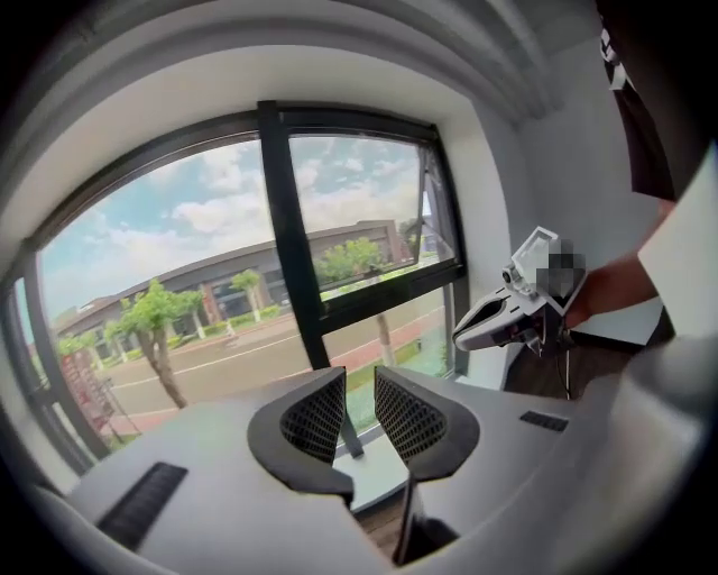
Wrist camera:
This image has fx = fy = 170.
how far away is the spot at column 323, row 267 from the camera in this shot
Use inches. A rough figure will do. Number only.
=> 25
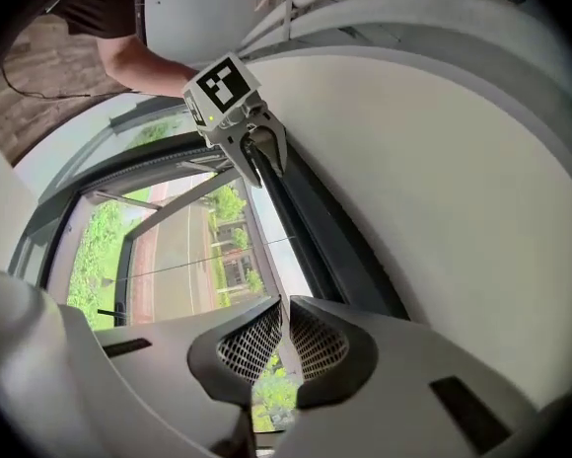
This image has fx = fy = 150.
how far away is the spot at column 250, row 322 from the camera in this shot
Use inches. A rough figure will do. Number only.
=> 3
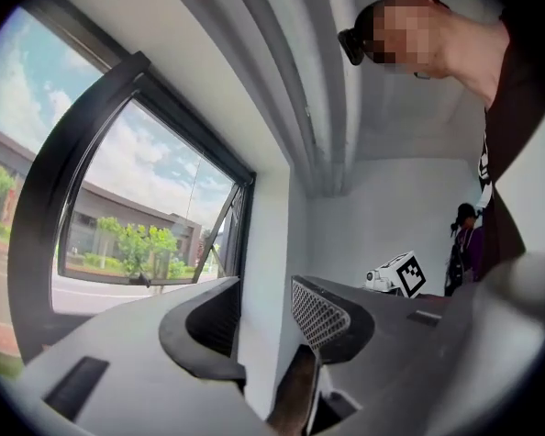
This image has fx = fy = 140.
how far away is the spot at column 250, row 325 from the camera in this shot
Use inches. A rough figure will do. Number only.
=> 26
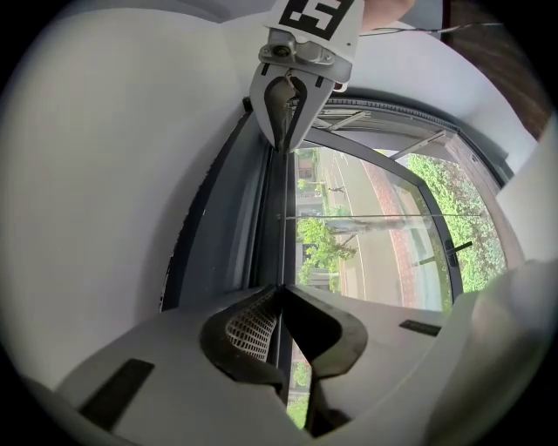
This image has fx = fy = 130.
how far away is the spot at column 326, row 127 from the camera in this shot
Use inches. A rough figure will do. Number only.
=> 16
